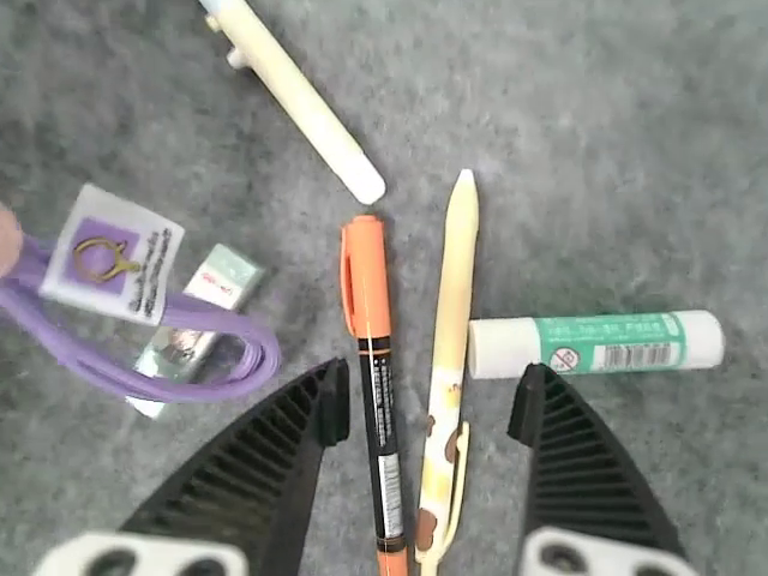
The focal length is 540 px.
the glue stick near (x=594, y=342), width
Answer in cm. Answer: 1.9 cm
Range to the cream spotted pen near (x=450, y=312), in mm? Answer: 185 mm
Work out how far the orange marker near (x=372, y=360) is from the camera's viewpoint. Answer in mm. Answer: 184 mm
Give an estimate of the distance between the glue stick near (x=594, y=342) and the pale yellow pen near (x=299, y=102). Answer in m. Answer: 0.127 m
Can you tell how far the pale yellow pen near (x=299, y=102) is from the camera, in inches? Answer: 7.3 in
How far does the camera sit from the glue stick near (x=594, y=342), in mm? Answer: 177 mm
